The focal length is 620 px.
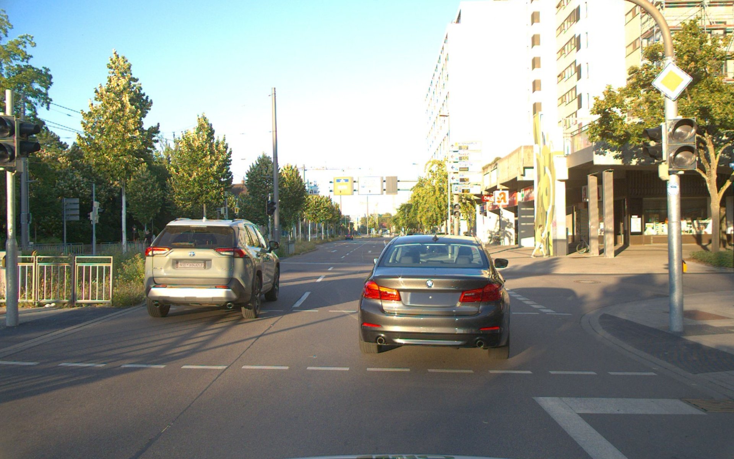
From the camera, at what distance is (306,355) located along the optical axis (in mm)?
7664

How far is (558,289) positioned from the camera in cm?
1632

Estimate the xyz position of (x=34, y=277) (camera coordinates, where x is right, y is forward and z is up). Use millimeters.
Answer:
(-7001, 12787, -1017)

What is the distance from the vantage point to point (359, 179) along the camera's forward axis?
68.2 m

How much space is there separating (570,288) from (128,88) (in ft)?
46.2

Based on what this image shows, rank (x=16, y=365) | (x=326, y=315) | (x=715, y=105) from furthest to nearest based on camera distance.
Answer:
(x=715, y=105) > (x=326, y=315) > (x=16, y=365)

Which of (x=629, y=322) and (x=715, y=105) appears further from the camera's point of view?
(x=715, y=105)

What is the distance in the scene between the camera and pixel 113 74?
63.3 ft

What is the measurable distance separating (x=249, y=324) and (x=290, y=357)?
282 centimetres

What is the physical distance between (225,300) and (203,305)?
35cm

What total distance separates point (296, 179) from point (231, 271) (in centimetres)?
4575

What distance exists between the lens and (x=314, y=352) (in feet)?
25.6

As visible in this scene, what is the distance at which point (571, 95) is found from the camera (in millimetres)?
74805

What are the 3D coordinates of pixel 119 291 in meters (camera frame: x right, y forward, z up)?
(-5.67, 13.83, -1.39)

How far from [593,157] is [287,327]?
24089 mm

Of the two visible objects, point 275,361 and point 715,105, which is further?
point 715,105

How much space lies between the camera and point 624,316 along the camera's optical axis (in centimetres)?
1114

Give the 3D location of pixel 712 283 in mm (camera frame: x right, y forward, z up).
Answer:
(9563, 17385, -1542)

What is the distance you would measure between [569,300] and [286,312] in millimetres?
6446

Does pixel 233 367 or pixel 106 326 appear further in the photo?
pixel 106 326

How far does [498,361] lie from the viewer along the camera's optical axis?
6.81 meters

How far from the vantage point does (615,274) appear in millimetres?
21263

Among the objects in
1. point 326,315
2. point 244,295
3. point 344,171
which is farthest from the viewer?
point 344,171
